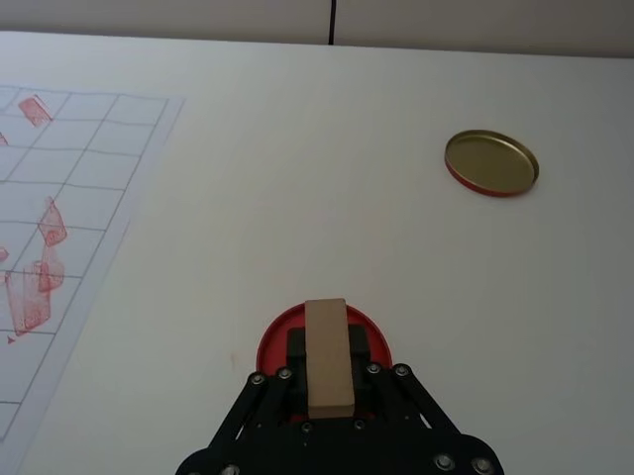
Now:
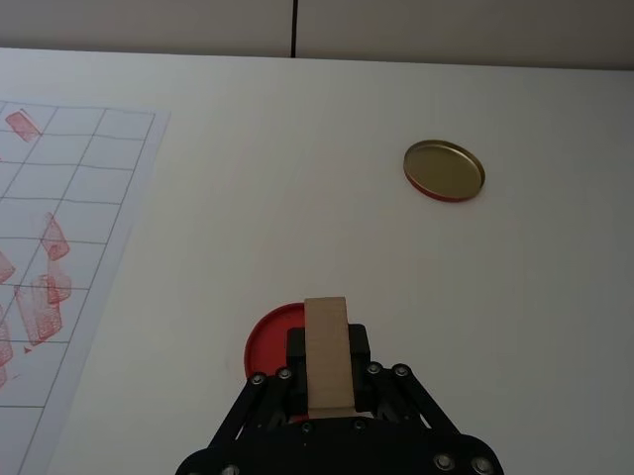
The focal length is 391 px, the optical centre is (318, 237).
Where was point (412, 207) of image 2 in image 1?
[451, 201]
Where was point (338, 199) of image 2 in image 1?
[365, 190]
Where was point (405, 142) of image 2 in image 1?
[448, 132]
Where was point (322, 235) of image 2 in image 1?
[346, 229]
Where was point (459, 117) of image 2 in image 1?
[506, 105]
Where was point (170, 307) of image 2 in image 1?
[169, 303]
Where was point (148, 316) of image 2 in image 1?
[143, 311]
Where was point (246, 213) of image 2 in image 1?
[261, 202]
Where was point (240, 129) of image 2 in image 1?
[260, 114]
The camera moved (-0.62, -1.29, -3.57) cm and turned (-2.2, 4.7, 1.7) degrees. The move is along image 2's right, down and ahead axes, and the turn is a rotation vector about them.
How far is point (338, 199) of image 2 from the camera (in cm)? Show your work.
Match in image 1: (365, 190)
Lens distortion: small
With the camera's turn undone = (365, 190) rotated by (2.2, -4.7, -1.7) degrees = (331, 174)
Disparity in y = 174 - 199 = -25 px
Pixels from centre = 174 - 237 = -63 px
Depth = (focal length * move down - pixels from centre * move ahead) / disparity = (391 * (-1.29) - (-63) * (-3.57)) / (-25) = (-504.39 - 224.91) / (-25) = -729.3 / (-25) = 29.2 cm
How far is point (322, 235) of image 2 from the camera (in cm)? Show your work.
Match in image 1: (346, 229)
Lens distortion: small
With the camera's turn undone = (346, 229) rotated by (2.2, -4.7, -1.7) degrees = (313, 214)
Disparity in y = 214 - 235 = -21 px
Pixels from centre = 214 - 237 = -23 px
Depth = (focal length * move down - pixels from centre * move ahead) / disparity = (391 * (-1.29) - (-23) * (-3.57)) / (-21) = (-504.39 - 82.11) / (-21) = -586.5 / (-21) = 27.9 cm
